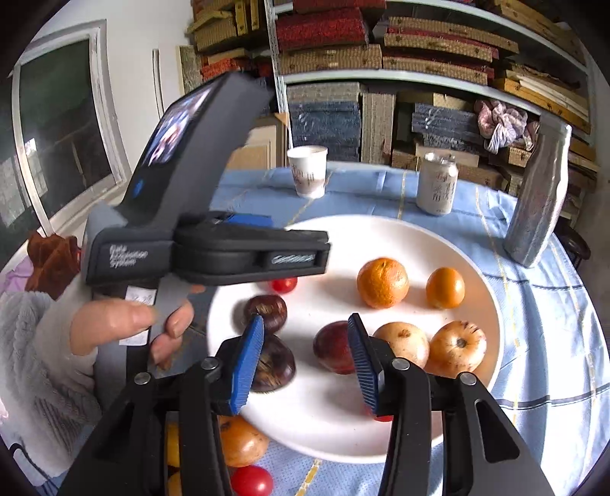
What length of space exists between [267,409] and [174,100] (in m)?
1.659

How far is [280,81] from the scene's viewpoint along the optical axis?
101.3 centimetres

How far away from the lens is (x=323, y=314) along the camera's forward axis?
8.35 inches

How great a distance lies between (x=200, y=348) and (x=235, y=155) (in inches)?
51.66

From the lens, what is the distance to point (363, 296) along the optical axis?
0.660 ft

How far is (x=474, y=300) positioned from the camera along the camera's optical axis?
7.02 inches

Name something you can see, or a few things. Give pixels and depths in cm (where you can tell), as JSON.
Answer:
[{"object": "dark fruit", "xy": [273, 366], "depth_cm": 15.1}, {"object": "tomato", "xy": [252, 481]}, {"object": "orange-brown fruit", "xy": [244, 443], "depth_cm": 10.5}]

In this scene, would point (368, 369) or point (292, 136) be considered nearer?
point (368, 369)

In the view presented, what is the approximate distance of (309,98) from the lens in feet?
3.449

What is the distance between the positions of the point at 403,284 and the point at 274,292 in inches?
4.96

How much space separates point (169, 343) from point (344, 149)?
4.200ft

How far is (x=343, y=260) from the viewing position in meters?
0.263

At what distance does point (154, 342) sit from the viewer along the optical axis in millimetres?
109

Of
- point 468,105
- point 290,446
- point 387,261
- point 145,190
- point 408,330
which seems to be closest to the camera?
point 145,190

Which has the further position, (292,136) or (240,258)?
(292,136)

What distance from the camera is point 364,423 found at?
129 mm

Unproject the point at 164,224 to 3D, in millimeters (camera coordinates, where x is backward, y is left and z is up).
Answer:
(-75, 52, 13)

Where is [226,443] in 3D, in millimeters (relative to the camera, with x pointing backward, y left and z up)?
(-104, 49, -112)
